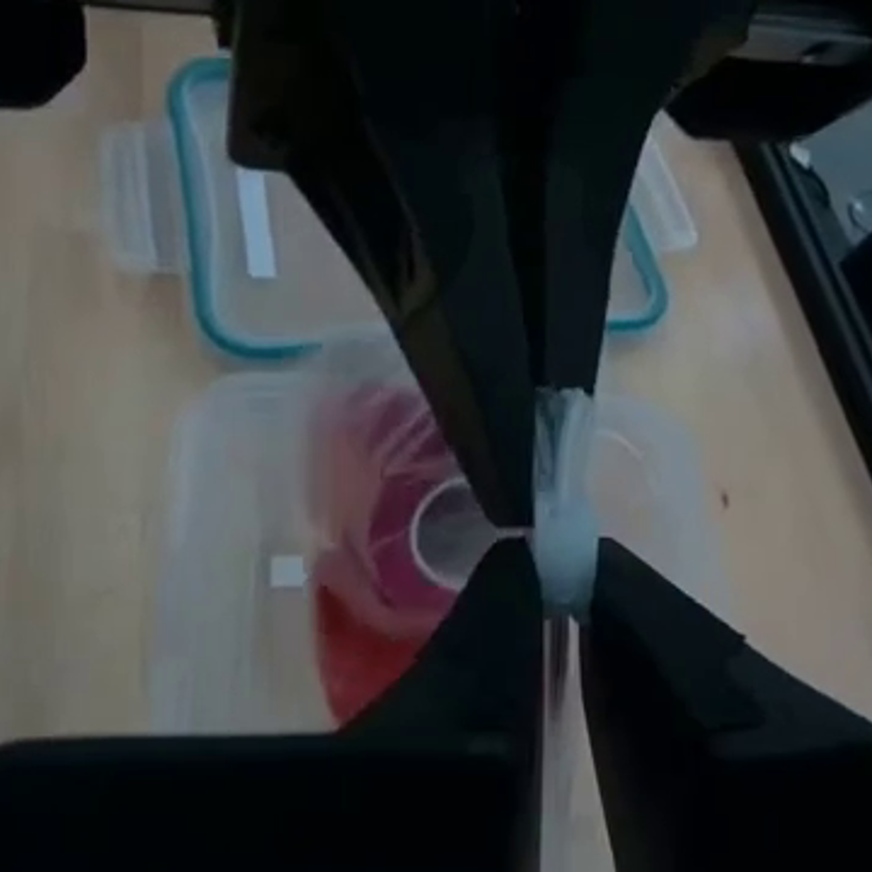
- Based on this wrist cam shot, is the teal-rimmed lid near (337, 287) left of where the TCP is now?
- yes
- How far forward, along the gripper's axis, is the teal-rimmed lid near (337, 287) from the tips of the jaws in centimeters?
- 26.8 cm
